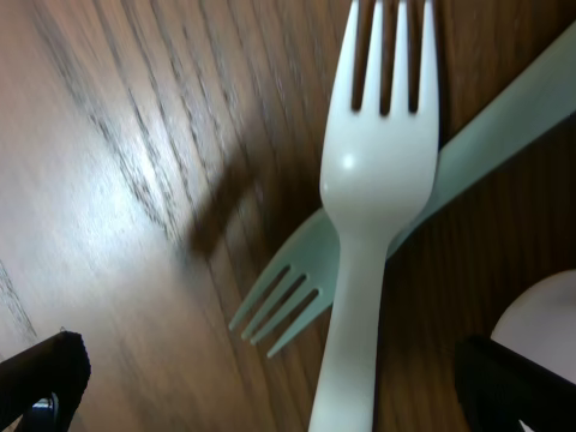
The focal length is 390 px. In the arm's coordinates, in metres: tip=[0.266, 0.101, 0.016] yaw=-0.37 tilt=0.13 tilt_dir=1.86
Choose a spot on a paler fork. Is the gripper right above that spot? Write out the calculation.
Paler fork: at (292, 282)
Spot straight below the gripper: (270, 295)
Gap right in the image ≈ 0.006 m
Gap up in the image ≈ 0.006 m
Image right, in the arm's axes = (cos(yaw), sin(yaw)) = (cos(-0.37), sin(-0.37)) = (0.932, -0.362)
Image up, in the arm's axes = (-sin(yaw), cos(yaw)) = (0.362, 0.932)
Move = gap right · image right + gap up · image up = 0.006 · (0.932, -0.362) + 0.006 · (0.362, 0.932) = (0.008, 0.003) m
Goal = tip + move = (0.266, 0.101) + (0.008, 0.003) = (0.274, 0.104) m
Distance to move = √(0.008² + 0.003²) = 0.009 m
Lined up (within 0.02 m)? 0.009 < 0.02, so yes
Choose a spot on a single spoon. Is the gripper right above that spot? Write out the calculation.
Single spoon: at (557, 318)
Spot straight below the gripper: (270, 295)
Gap right in the image ≈ 0.082 m
Gap up in the image ≈ 0.001 m
Image right, in the arm's axes = (cos(yaw), sin(yaw)) = (cos(-0.37), sin(-0.37)) = (0.932, -0.362)
Image up, in the arm's axes = (-sin(yaw), cos(yaw)) = (0.362, 0.932)
Move = gap right · image right + gap up · image up = 0.082 · (0.932, -0.362) + 0.001 · (0.362, 0.932) = (0.077, -0.029) m
Goal = tip + move = (0.266, 0.101) + (0.077, -0.029) = (0.343, 0.072) m
Distance to move = √(0.077² + (-0.029)²) = 0.082 m
Lined up (within 0.02 m)? 0.082 ≥ 0.02, so no
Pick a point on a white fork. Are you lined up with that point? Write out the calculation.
White fork: at (366, 228)
Spot straight below the gripper: (270, 295)
Gap right in the image ≈ 0.025 m
Gap up in the image ≈ 0.028 m
Image right, in the arm's axes = (cos(yaw), sin(yaw)) = (cos(-0.37), sin(-0.37)) = (0.932, -0.362)
Image up, in the arm's axes = (-sin(yaw), cos(yaw)) = (0.362, 0.932)
Move = gap right · image right + gap up · image up = 0.025 · (0.932, -0.362) + 0.028 · (0.362, 0.932) = (0.033, 0.017) m
Goal = tip + move = (0.266, 0.101) + (0.033, 0.017) = (0.299, 0.118) m
Distance to move = √(0.033² + 0.017²) = 0.037 m
Lined up (within 0.02 m)? 0.037 ≥ 0.02, so no
